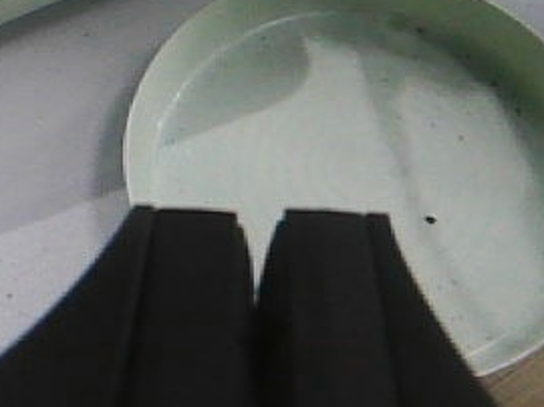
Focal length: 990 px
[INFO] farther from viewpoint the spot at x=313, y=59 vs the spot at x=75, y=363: the spot at x=313, y=59
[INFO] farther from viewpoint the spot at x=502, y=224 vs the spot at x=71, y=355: the spot at x=502, y=224
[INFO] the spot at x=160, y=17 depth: 16.6 in
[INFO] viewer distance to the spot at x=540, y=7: 17.2 in
